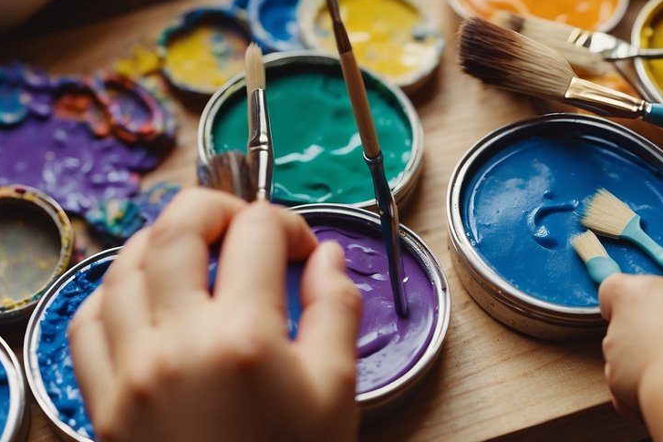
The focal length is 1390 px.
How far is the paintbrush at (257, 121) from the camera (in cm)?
45.4
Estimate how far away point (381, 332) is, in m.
0.470
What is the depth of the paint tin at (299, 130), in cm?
51.1
